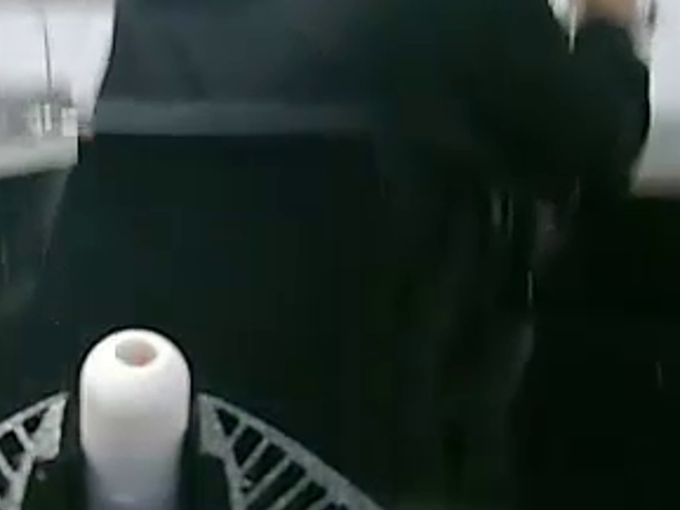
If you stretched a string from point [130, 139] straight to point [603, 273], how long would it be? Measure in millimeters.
1061 mm
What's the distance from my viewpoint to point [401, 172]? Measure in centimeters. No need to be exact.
74 cm
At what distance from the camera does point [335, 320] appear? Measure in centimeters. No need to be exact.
76 cm
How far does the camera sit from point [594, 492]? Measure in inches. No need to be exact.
69 in
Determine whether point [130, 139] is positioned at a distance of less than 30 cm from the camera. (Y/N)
N
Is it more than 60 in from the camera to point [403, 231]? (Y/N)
N
